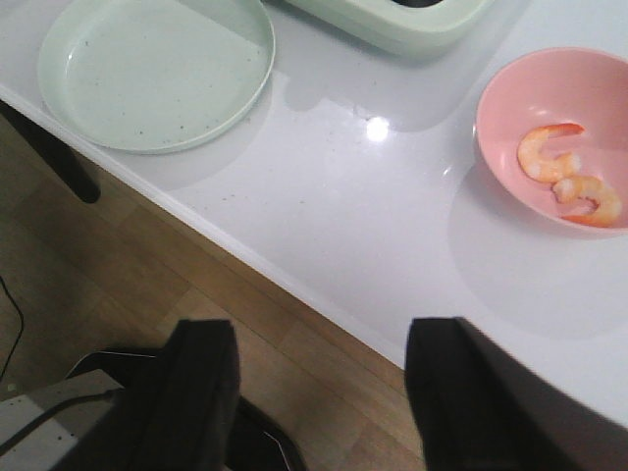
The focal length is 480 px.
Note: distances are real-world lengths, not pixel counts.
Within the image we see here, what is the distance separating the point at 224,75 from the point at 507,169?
23.0cm

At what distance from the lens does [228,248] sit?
343 mm

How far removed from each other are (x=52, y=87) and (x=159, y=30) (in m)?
0.098

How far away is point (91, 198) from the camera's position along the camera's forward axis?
47.63 inches

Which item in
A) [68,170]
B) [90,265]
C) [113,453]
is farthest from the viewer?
[90,265]

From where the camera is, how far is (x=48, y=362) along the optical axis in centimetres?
108.7

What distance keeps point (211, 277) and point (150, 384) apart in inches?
42.60

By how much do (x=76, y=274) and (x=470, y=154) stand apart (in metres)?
1.062

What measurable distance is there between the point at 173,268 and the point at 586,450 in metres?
1.152

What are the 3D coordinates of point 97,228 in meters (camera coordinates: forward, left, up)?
(1.204, 0.529, -0.010)

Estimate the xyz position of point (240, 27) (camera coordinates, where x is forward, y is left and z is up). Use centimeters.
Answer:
(40.8, 5.9, 16.5)

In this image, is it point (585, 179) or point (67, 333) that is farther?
point (67, 333)

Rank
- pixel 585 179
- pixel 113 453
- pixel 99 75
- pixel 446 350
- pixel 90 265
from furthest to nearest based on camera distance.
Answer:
pixel 90 265 > pixel 99 75 > pixel 585 179 > pixel 446 350 > pixel 113 453

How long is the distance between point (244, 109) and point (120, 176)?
107mm

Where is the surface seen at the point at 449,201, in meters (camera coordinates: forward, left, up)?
(0.351, -0.101, 0.016)

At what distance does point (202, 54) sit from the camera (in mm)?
400

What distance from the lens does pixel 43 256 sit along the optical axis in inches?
46.55

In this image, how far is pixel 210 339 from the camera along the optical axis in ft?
0.332

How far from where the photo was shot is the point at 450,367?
0.094 meters

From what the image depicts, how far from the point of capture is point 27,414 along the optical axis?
0.661 metres

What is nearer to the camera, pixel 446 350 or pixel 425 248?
pixel 446 350

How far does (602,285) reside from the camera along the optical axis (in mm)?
325
